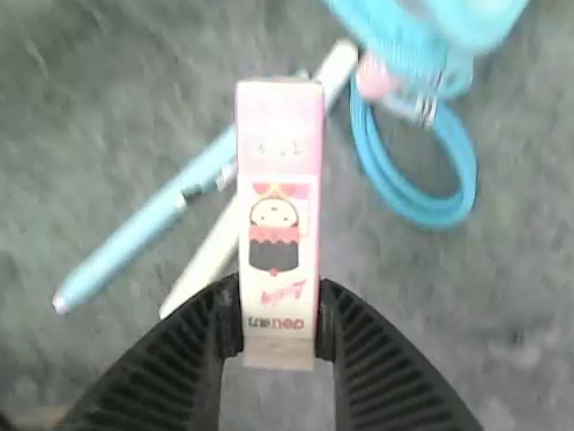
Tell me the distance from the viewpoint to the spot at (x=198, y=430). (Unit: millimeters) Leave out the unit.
88
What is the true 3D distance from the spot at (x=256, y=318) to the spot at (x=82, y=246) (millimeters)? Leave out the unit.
137
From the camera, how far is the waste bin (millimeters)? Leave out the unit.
can't see any waste bin
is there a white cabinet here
no
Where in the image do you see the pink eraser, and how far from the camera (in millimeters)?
(x=277, y=213), 114 mm
